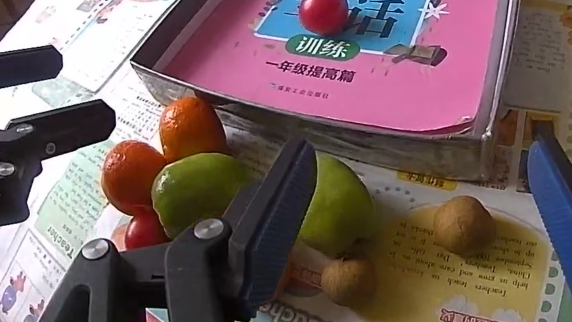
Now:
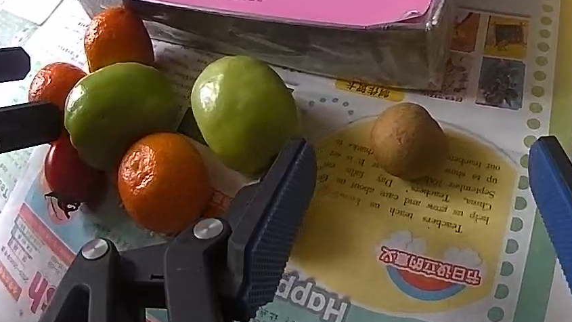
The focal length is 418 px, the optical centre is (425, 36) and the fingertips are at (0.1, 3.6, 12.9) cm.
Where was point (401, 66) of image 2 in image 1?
[457, 164]
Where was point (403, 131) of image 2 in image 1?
[463, 220]
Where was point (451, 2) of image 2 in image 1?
[497, 107]
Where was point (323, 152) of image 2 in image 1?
[390, 232]
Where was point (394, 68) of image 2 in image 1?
[452, 165]
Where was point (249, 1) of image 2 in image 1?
[314, 97]
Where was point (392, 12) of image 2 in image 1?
[447, 117]
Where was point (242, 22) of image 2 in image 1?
[314, 124]
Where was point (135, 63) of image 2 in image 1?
[215, 153]
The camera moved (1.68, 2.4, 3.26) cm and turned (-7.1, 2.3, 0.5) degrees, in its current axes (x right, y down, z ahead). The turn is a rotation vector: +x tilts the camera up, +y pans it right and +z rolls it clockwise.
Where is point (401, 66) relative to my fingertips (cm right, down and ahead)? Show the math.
Same point in image 1: (457, 164)
Lens distortion: too large to triangulate
Depth: about 16.0 cm
Right of the camera = (x - centre x) * depth / focal length = (401 - 425) * 16.0 / 418 = -0.9 cm
Down from the camera = (y - centre y) * depth / focal length = (66 - 36) * 16.0 / 418 = 1.1 cm
From the fingertips = (right, down, depth) - fingertips = (-0.9, 1.1, 16.0) - (0.1, 3.6, 12.9) = (-1.0, -2.5, 3.1) cm
Between the fingers? no
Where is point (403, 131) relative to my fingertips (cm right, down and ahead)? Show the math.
Same point in image 1: (463, 220)
Lens distortion: too large to triangulate
Depth: about 13.7 cm
Right of the camera = (x - centre x) * depth / focal length = (403 - 425) * 13.7 / 418 = -0.7 cm
Down from the camera = (y - centre y) * depth / focal length = (131 - 36) * 13.7 / 418 = 3.1 cm
From the fingertips = (right, down, depth) - fingertips = (-0.7, 3.1, 13.7) - (0.1, 3.6, 12.9) = (-0.8, -0.5, 0.8) cm
Between the fingers? maybe
